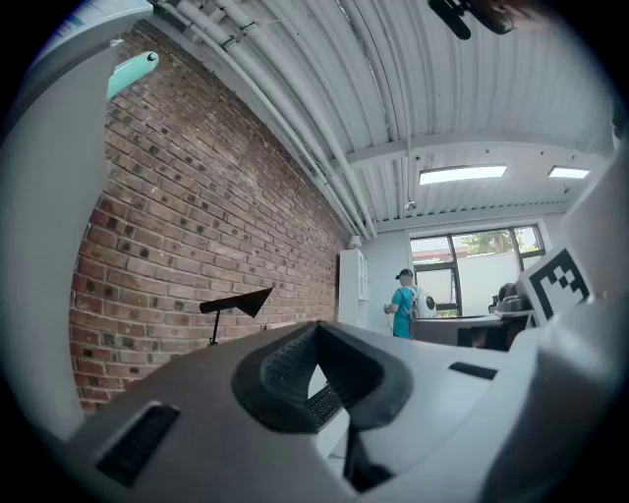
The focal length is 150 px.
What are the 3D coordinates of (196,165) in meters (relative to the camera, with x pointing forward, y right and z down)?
(0.541, -0.573, -0.416)

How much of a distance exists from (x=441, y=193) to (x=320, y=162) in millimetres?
2164

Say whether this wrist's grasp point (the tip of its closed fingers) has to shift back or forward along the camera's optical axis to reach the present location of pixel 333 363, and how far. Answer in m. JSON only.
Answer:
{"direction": "back", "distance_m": 0.026}

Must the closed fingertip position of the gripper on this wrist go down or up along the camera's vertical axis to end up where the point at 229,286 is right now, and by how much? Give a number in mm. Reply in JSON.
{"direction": "down", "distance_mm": 124}

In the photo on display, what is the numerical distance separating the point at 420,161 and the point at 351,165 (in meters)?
0.936

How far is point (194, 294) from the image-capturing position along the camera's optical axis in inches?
20.84

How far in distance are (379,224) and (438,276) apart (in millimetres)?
1686

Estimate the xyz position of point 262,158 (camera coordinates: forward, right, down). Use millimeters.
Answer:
(944, -381, -679)

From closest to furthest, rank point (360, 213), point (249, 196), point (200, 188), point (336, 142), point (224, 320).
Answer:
point (200, 188) → point (224, 320) → point (249, 196) → point (336, 142) → point (360, 213)

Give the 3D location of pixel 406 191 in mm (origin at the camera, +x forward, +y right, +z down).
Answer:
(2043, 1437, -963)

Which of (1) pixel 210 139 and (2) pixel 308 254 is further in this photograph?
(2) pixel 308 254

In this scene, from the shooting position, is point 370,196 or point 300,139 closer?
point 300,139

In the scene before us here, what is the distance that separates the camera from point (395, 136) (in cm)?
124.3

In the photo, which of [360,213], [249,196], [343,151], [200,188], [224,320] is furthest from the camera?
[360,213]

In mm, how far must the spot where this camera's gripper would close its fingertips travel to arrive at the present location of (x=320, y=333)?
14

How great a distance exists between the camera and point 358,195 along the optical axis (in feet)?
5.711

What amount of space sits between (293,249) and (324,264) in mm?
590

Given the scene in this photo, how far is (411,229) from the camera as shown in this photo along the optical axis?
2.771 meters

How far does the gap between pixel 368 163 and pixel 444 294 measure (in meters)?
2.937

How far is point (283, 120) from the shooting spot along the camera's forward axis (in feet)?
2.897

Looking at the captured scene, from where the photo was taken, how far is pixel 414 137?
3.895ft

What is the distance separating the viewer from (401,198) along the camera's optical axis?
88.14 inches

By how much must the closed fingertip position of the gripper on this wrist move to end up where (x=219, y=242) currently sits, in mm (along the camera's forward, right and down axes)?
(554, -483, -102)

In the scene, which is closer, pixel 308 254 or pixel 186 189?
pixel 186 189

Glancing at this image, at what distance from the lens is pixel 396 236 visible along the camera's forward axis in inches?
111.59

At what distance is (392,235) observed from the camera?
2875 millimetres

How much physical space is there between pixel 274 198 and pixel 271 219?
6.69 inches
